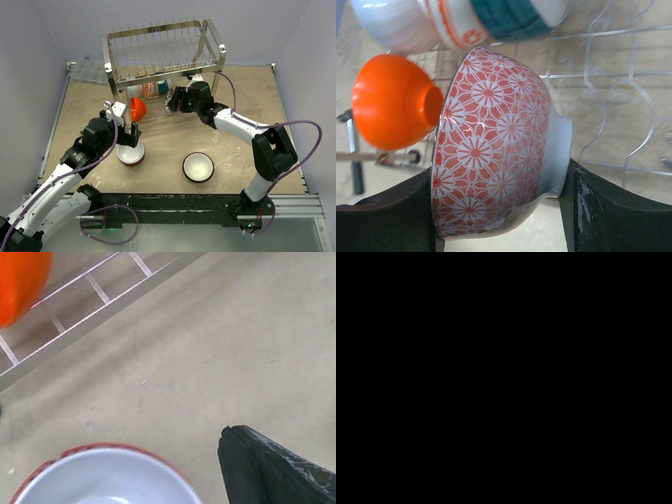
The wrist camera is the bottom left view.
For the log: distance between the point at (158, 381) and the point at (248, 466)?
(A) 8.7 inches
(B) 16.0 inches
A

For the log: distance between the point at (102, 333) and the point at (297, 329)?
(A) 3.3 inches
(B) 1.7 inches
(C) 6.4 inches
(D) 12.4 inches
C

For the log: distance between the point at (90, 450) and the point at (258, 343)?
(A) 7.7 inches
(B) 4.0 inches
A

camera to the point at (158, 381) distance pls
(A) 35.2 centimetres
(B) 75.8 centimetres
A

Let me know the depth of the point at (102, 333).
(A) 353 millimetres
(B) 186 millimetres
A

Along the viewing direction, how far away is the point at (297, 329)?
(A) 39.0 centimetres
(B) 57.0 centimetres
A

